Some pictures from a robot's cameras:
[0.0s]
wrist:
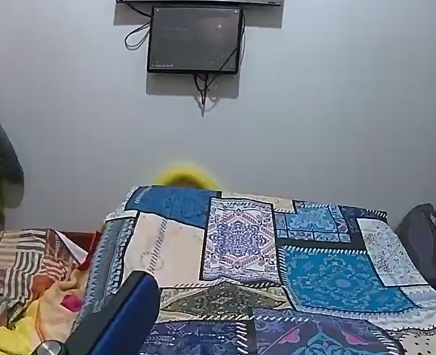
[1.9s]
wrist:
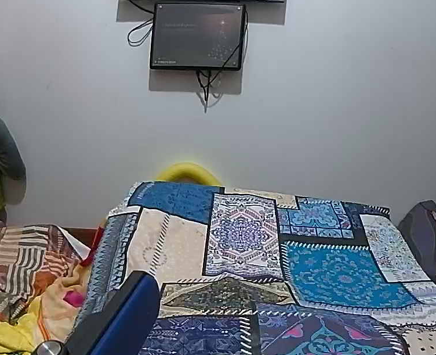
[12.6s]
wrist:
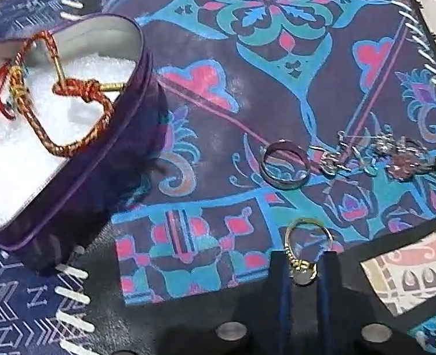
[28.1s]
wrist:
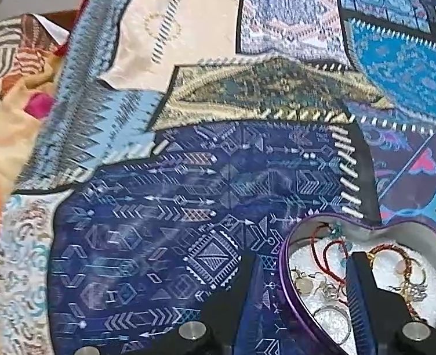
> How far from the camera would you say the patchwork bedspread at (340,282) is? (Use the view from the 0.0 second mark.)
71 cm
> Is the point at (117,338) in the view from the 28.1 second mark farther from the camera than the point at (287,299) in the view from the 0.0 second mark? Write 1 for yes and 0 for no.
0
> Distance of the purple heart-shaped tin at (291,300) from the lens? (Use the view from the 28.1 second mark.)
16 cm
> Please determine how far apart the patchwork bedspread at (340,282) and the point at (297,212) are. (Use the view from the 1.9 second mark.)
26 cm
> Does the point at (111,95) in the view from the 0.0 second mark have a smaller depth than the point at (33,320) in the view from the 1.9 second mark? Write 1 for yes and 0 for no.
0
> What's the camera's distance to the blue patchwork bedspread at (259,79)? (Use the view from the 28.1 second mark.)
37 cm
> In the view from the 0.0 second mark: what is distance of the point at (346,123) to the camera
157 cm
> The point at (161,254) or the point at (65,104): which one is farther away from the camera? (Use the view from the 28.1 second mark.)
the point at (65,104)
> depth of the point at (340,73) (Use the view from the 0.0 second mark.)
152 cm
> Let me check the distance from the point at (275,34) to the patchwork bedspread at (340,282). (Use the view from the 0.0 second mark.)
116 cm
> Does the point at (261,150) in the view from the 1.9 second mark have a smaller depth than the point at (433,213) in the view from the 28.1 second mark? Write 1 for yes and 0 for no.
0
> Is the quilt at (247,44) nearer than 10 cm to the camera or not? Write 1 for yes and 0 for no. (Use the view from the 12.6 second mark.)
0
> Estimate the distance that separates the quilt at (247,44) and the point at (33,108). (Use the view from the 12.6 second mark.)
10 cm
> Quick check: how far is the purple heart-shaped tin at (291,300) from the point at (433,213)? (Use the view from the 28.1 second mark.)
13 cm
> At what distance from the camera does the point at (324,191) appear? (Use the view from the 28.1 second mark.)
22 cm
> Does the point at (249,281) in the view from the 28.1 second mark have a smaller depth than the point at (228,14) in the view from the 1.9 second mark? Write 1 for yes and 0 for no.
1
